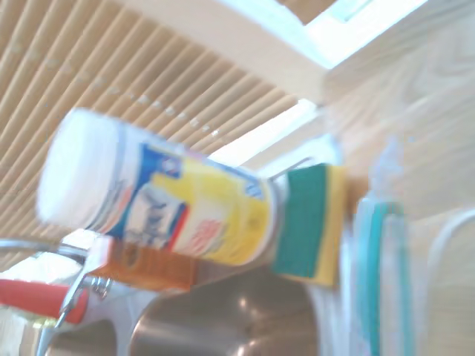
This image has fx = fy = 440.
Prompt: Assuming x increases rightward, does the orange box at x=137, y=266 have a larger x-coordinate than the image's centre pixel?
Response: No.

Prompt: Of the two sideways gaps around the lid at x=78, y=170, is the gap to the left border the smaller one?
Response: Yes.

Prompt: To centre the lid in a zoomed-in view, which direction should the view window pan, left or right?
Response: Left.

